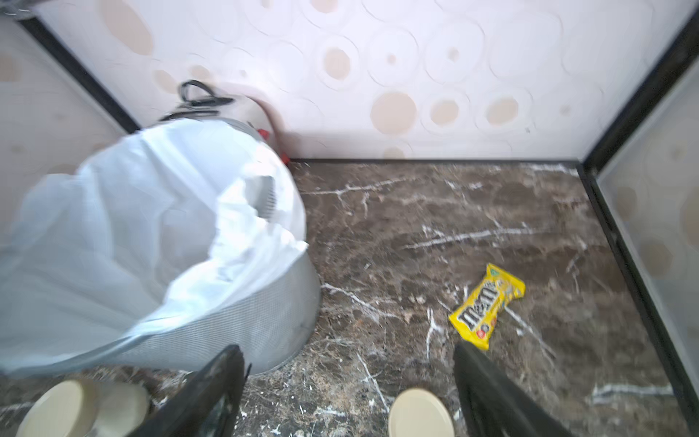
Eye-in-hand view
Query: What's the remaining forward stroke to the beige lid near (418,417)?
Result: 11.3 cm
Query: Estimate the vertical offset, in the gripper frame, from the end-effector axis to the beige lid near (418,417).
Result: Down by 27.0 cm
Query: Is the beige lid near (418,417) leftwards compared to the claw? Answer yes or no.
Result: No
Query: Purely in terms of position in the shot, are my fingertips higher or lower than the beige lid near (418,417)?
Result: Higher
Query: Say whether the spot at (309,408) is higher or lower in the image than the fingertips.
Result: Lower
